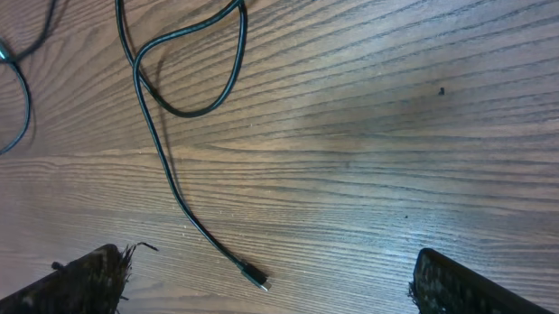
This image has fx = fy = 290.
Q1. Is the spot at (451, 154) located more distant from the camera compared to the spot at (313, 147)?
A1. No.

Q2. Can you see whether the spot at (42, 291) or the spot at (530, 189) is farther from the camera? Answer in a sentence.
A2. Seen from the camera, of the spot at (42, 291) and the spot at (530, 189) the further one is the spot at (530, 189).

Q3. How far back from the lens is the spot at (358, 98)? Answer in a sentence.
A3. The distance from the camera to the spot at (358, 98) is 19.3 centimetres.

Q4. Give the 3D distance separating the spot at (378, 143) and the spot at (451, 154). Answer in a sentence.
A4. In the real scene, the spot at (378, 143) and the spot at (451, 154) are separated by 4.3 centimetres, point to point.

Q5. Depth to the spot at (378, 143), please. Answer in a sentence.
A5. The estimated depth of the spot at (378, 143) from the camera is 19.6 centimetres.

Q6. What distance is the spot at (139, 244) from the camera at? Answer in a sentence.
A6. The estimated depth of the spot at (139, 244) from the camera is 33.9 centimetres.

